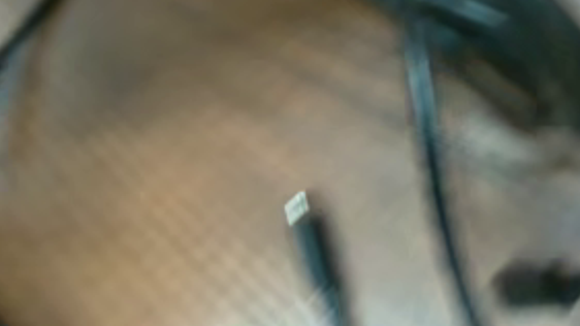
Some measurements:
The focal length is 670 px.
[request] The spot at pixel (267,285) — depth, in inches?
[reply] Around 8.2 in.
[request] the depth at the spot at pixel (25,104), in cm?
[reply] Around 24.9 cm.
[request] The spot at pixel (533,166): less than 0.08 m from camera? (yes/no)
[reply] No.
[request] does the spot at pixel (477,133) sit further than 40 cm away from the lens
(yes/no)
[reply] No.
